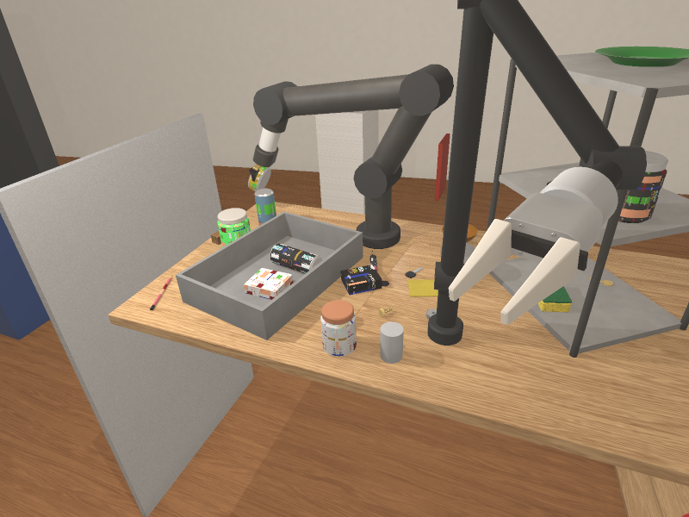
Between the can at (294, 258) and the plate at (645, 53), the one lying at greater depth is the can.
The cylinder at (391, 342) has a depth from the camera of 83.5 cm.
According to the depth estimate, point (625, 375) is 81.5 cm from the camera.
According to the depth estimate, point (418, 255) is 119.9 cm from the camera.
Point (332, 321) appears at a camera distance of 83.6 cm.
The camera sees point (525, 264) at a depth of 111.5 cm.
